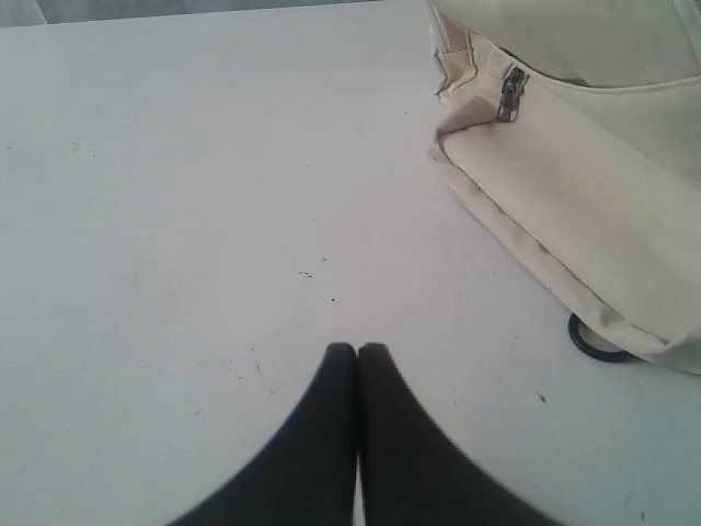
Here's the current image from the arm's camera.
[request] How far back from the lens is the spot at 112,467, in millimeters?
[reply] ~241 mm
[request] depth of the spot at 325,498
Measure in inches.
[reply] ~2.5 in
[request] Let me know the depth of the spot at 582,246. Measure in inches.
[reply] ~11.4 in
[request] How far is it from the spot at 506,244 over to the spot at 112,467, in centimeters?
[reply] ~23.0 cm
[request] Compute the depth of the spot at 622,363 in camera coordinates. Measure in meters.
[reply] ~0.264 m
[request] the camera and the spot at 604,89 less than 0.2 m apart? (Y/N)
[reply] N
